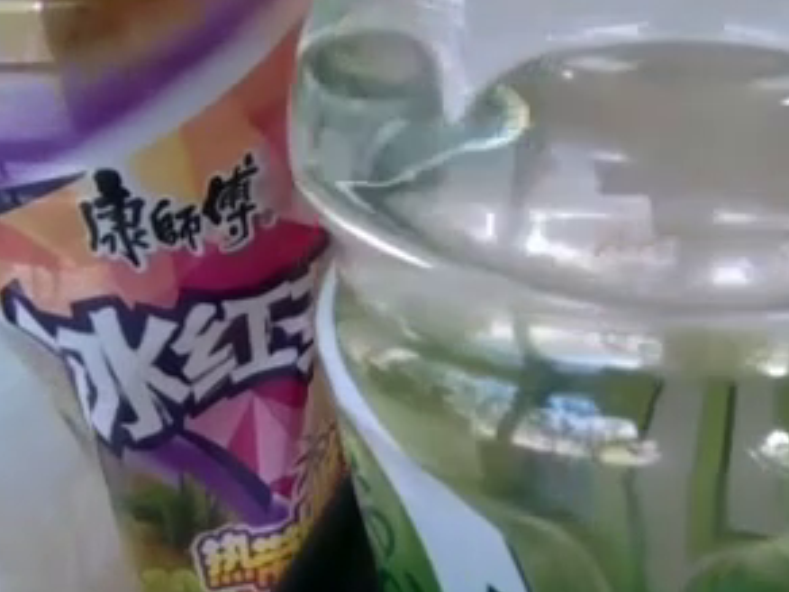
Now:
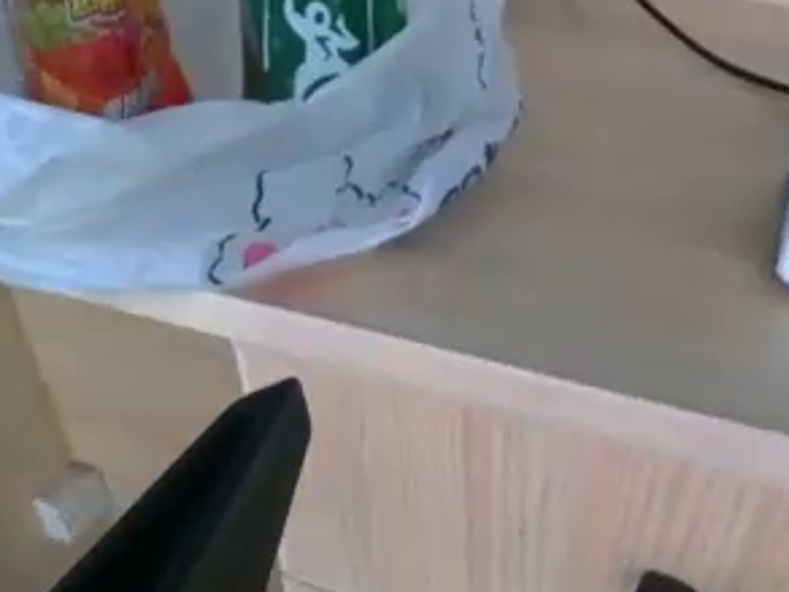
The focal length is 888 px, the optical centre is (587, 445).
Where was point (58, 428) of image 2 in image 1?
hidden
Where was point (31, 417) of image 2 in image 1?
hidden
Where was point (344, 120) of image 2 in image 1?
out of view
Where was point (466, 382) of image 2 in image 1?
out of view
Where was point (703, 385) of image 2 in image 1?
out of view
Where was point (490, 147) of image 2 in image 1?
out of view
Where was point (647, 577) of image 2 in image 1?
out of view
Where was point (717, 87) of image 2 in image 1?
out of view
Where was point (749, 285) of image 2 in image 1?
out of view
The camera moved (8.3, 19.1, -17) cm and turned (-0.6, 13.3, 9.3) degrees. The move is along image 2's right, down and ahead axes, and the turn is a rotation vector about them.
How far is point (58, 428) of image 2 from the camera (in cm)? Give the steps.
Same point in image 1: hidden, so can't triangulate
Estimated depth ~ 119.8 cm
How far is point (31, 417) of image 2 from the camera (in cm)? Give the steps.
Same point in image 1: hidden, so can't triangulate
Estimated depth ~ 115.4 cm
